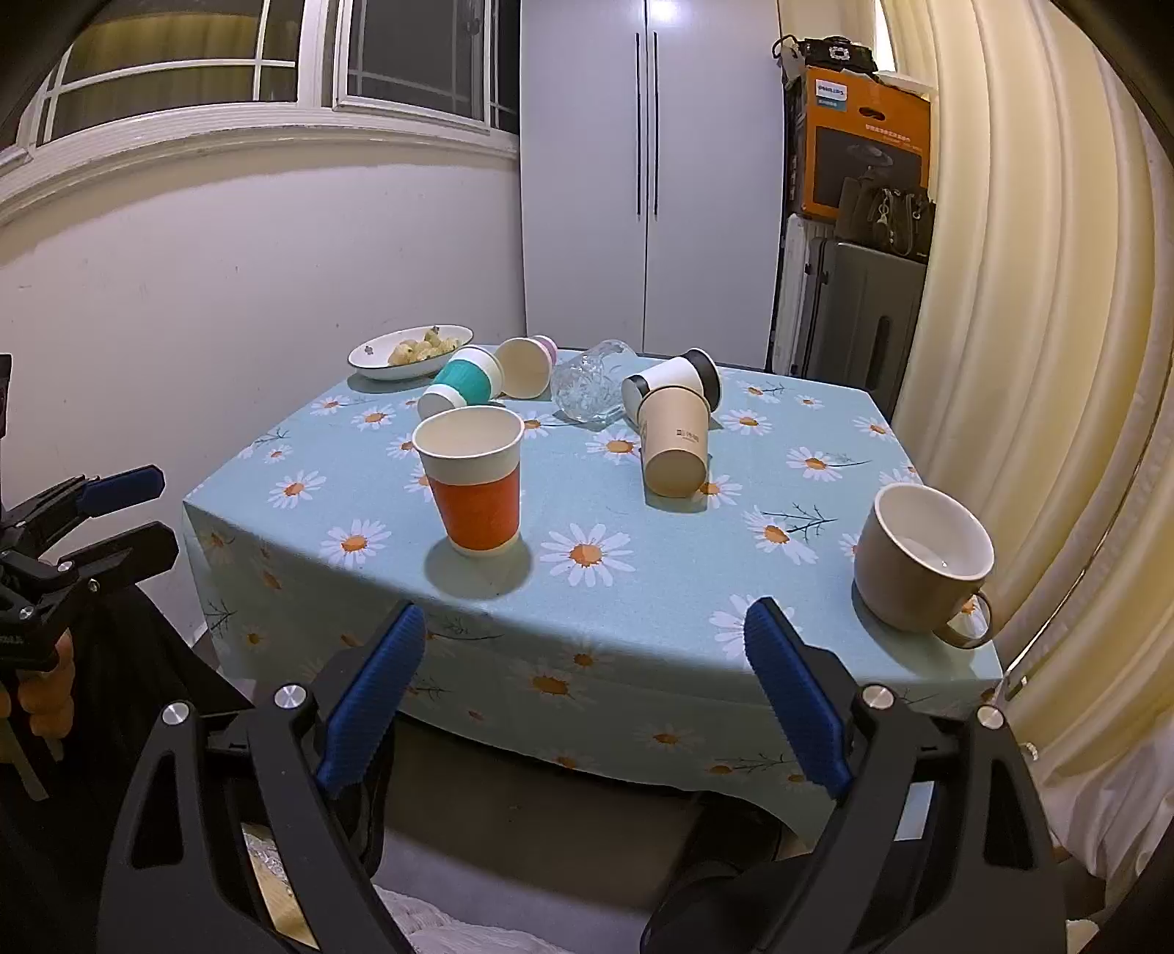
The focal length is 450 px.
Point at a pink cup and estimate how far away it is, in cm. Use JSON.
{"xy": [525, 365], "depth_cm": 52.5}
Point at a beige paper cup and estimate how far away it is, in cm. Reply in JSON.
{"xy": [676, 448], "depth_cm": 34.6}
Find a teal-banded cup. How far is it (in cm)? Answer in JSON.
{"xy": [463, 386], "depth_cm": 45.9}
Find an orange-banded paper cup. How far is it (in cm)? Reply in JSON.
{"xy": [474, 485], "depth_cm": 27.6}
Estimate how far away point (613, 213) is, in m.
1.487
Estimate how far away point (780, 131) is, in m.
1.121
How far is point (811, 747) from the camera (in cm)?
6.8
